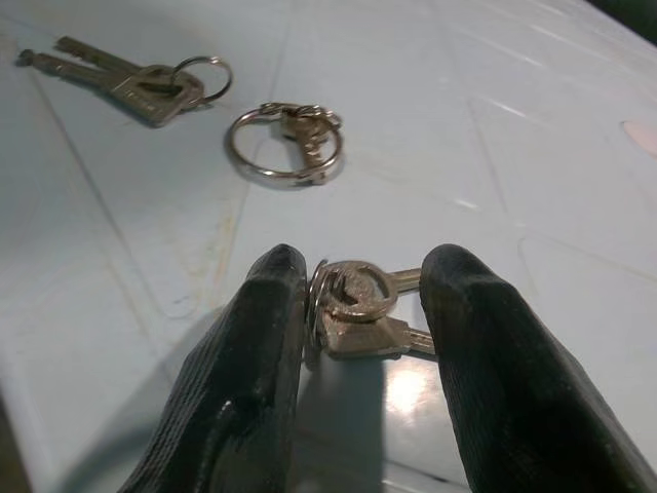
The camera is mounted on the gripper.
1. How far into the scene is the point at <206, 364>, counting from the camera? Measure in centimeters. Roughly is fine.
6 centimeters.
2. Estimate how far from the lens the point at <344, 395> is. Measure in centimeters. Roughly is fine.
10 centimeters.
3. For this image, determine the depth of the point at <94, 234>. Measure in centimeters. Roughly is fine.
11 centimeters.
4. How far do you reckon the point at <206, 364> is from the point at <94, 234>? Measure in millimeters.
66 millimeters.
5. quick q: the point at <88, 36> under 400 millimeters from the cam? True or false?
True.
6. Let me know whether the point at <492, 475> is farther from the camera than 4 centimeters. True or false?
True.
